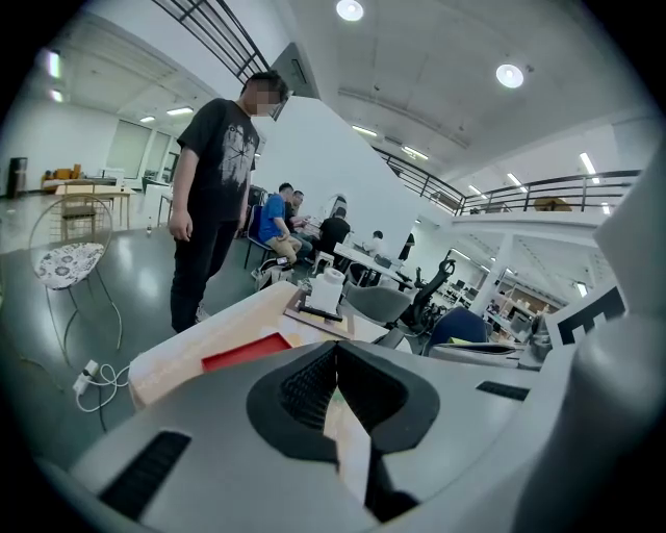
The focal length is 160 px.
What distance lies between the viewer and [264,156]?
2.968 m

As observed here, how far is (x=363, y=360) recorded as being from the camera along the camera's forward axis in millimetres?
78

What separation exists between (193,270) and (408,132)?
5965 mm

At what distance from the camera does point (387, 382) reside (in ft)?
0.202

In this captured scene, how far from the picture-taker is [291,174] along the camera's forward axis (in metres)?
3.064

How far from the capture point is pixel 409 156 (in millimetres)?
4118

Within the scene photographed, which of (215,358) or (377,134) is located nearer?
(215,358)

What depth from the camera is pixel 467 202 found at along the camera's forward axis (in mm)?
3933

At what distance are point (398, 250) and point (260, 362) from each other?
359.0 cm

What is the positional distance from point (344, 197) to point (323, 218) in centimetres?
63.8

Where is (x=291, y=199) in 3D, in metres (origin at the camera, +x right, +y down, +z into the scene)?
(-0.624, -0.972, 2.189)

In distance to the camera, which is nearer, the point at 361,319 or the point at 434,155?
the point at 361,319

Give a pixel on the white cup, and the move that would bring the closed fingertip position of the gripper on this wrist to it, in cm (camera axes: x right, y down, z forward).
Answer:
(327, 292), offset (-3.0, 3.4, 38.9)

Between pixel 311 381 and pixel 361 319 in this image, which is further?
pixel 361 319

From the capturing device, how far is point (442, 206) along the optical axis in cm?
441.9

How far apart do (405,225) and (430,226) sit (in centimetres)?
227.3

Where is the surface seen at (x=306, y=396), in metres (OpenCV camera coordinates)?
(-0.015, 0.071, 0.070)

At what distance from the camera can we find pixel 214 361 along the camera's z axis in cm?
23.5
